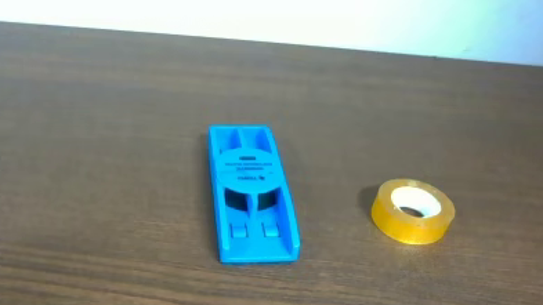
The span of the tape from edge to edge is 0.05 metres.
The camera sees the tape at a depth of 0.34 metres.
